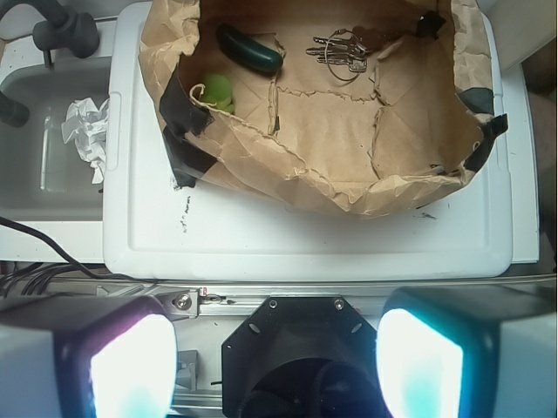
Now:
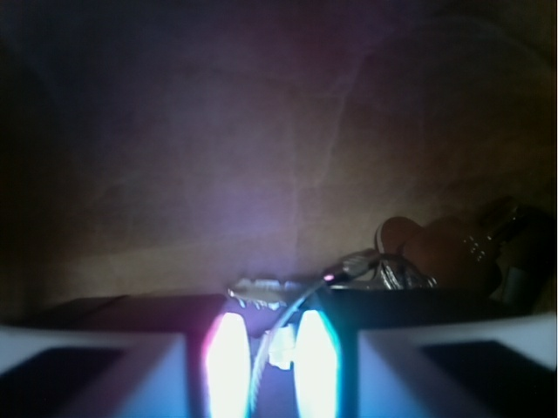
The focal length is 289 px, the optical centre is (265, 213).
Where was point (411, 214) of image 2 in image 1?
[363, 26]
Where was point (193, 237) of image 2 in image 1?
[307, 24]
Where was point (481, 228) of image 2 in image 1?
[386, 33]
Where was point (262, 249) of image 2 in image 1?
[322, 29]
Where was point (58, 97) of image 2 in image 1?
out of view
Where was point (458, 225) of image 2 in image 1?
[378, 32]
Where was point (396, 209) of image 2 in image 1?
[358, 24]
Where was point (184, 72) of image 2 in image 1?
out of view
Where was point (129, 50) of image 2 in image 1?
out of view
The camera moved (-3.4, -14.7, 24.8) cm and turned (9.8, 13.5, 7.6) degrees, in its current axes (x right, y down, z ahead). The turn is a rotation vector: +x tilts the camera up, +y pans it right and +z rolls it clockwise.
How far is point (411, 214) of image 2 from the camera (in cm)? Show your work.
In image 1: (363, 26)
Lens distortion: too large to triangulate
Estimated depth ≈ 7.8 cm
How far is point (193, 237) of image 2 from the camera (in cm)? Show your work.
In image 1: (307, 24)
Lens distortion: too large to triangulate
Estimated depth ≈ 6.6 cm
